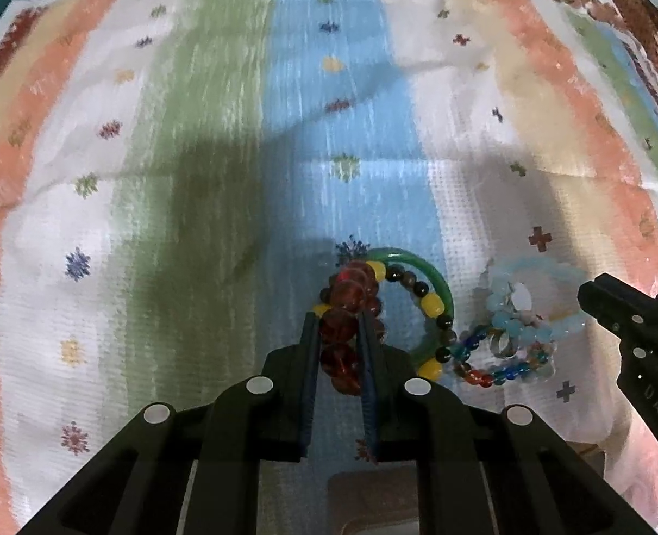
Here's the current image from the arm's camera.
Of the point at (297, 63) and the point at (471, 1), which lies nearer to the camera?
The nearer one is the point at (297, 63).
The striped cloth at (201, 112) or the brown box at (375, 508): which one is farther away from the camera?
The striped cloth, it's more distant.
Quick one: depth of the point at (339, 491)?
It's about 160 mm away.
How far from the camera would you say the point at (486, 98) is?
Maybe 245 mm.
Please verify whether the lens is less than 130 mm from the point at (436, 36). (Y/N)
N
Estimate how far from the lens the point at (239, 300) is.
Approximately 187 mm.
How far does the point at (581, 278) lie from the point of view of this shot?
208 mm.
